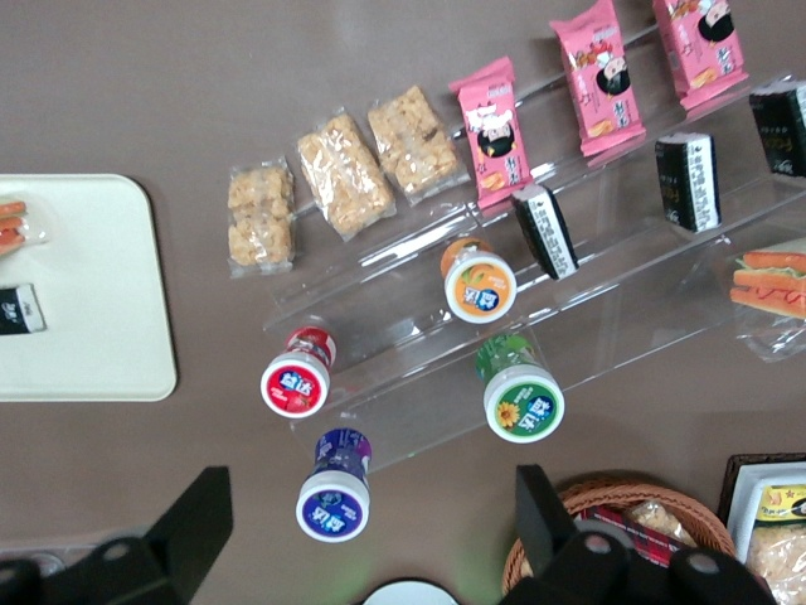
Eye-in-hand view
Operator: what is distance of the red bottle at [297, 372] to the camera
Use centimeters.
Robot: Approximately 39.4 centimeters
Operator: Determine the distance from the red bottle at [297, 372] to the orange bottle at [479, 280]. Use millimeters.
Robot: Approximately 163 millimeters
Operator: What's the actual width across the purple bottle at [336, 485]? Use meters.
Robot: Approximately 0.050 meters
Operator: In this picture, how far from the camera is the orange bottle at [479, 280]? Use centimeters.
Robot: Approximately 37.1 centimeters
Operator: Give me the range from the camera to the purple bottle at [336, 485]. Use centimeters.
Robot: Approximately 35.7 centimeters
